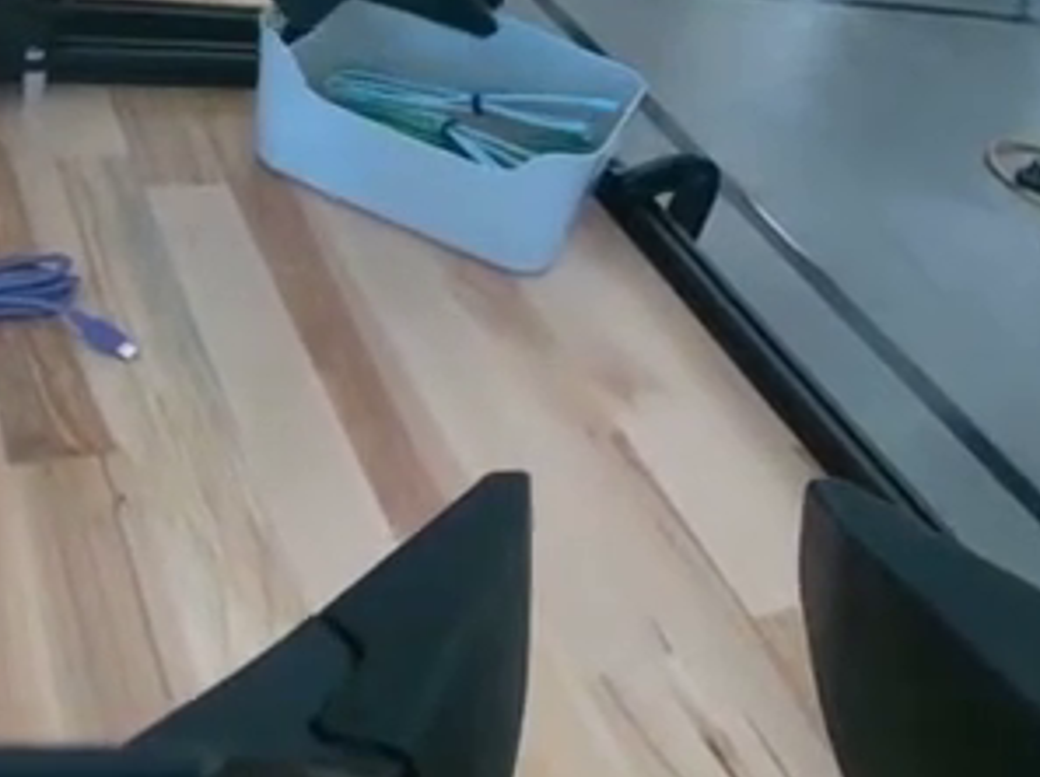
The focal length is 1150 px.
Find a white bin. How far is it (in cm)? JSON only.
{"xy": [484, 211], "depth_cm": 60.6}
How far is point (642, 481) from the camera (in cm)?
52.3
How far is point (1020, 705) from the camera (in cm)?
6.6
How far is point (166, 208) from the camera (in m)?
0.579
